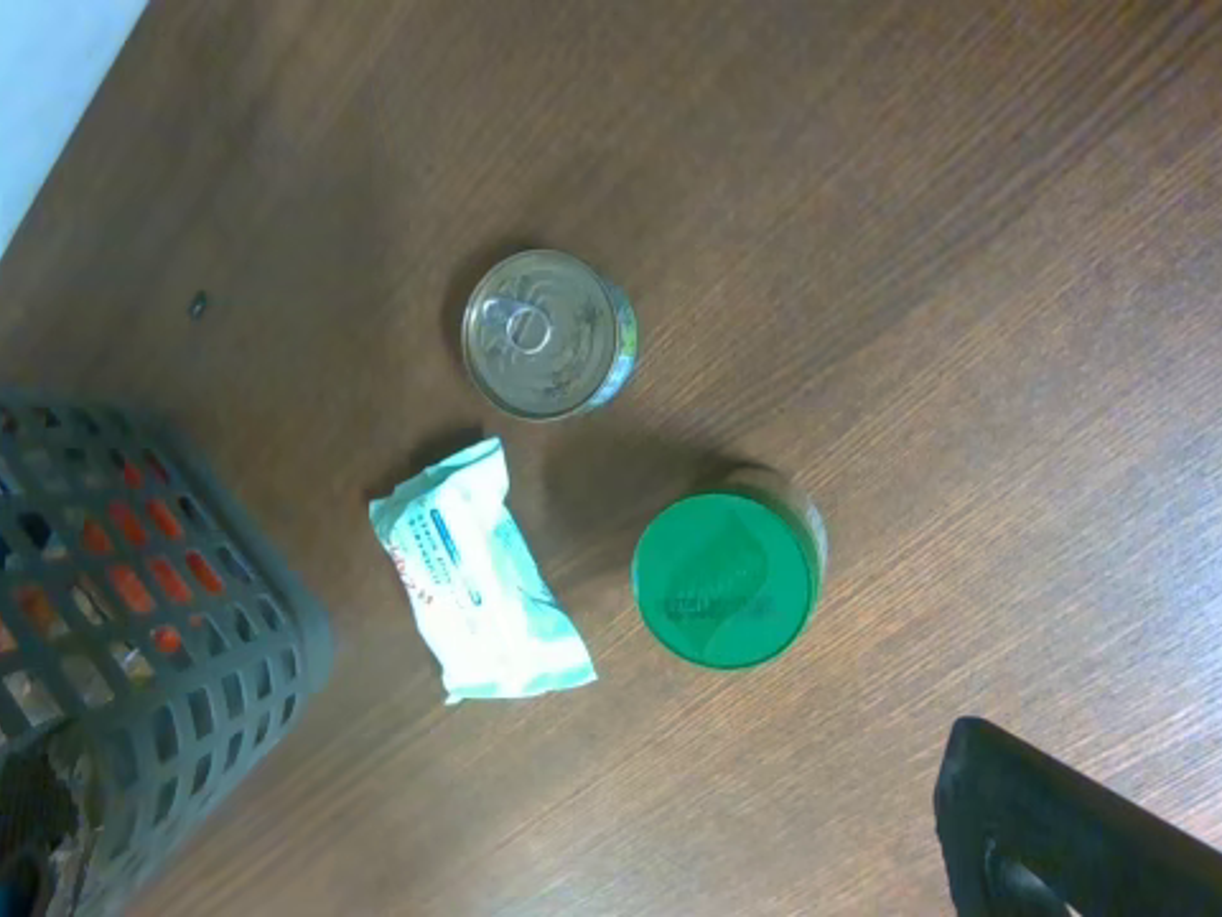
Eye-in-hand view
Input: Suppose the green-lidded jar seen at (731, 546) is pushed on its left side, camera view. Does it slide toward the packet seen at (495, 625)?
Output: No.
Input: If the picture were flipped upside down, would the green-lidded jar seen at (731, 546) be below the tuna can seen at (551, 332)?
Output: No.
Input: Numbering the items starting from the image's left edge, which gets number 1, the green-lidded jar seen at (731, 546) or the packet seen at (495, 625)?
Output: The packet.
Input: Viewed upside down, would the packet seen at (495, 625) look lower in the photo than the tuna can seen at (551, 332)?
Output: No.
